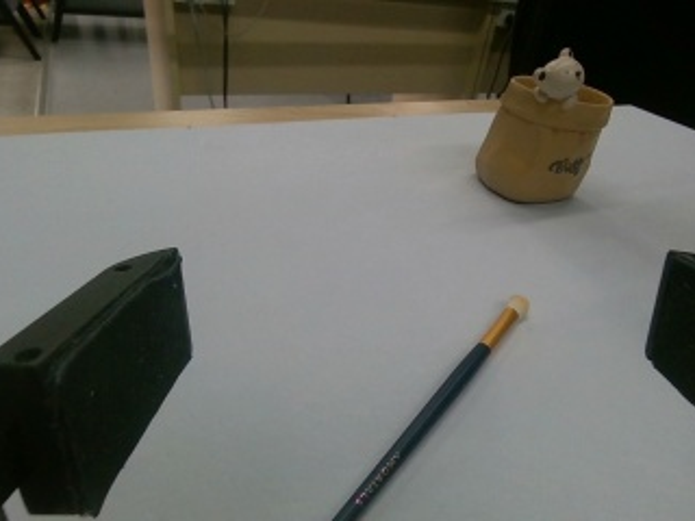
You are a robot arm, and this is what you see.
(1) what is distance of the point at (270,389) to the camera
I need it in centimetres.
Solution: 18.6
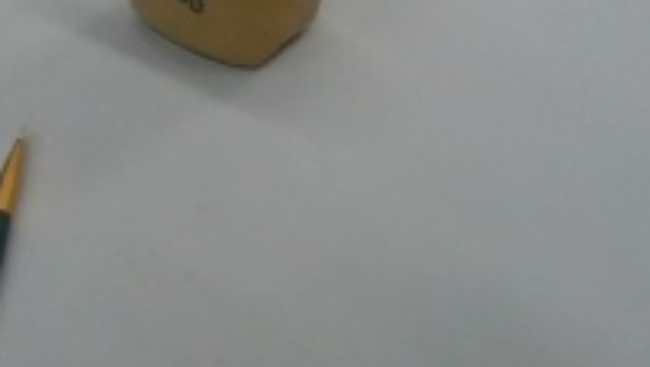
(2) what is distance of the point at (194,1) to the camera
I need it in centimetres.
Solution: 27.9
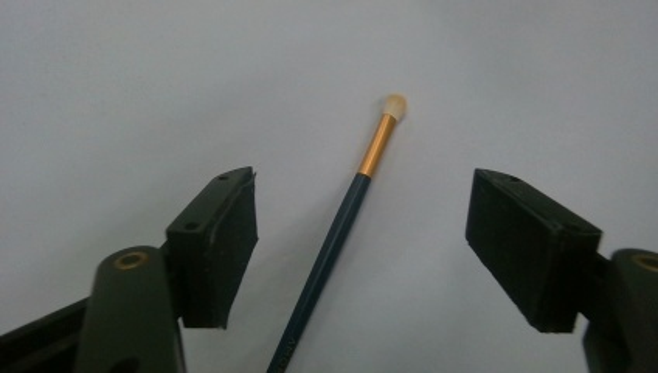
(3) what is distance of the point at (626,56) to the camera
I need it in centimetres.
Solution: 19.7
